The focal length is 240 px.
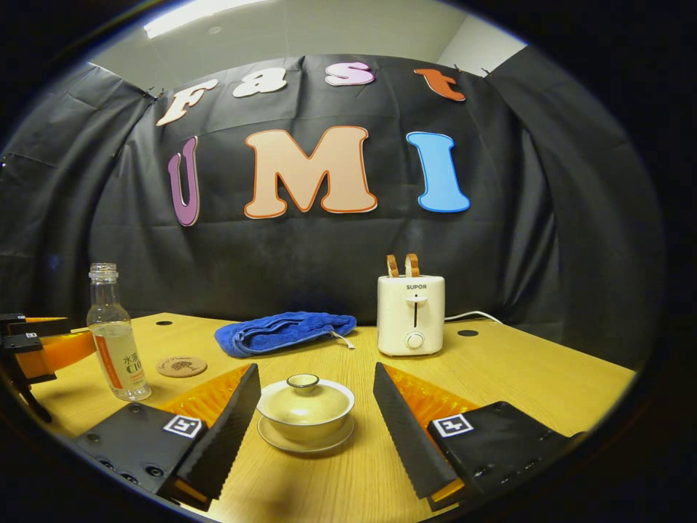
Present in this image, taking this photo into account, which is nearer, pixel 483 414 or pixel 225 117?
pixel 483 414

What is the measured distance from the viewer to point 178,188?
1.902ft

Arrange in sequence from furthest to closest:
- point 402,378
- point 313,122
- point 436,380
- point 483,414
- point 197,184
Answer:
1. point 313,122
2. point 197,184
3. point 436,380
4. point 402,378
5. point 483,414

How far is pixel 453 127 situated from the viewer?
64.5 centimetres

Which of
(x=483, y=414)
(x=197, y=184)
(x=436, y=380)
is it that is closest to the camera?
(x=483, y=414)

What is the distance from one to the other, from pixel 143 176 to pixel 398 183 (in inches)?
36.52

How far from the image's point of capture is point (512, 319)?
2.040 ft

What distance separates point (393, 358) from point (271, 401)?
12.73 inches

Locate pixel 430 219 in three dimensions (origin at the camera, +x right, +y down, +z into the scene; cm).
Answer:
(24.4, -13.8, 64.8)

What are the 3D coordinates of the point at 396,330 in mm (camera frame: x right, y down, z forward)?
(97, 151, 430)

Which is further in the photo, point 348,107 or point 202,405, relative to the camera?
point 348,107

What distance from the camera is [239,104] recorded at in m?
0.607

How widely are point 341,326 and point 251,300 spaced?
291mm

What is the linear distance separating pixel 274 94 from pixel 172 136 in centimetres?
43.0

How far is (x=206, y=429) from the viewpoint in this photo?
57 mm

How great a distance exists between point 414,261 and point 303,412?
1.449ft

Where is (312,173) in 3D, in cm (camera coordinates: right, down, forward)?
(-9.9, -29.3, 63.1)

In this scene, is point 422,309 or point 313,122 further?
point 313,122

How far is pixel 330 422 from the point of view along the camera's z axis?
0.143 m

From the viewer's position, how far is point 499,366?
1.027ft

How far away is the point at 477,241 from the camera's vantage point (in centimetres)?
62.8

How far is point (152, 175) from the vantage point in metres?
0.575

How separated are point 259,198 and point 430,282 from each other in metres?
0.528
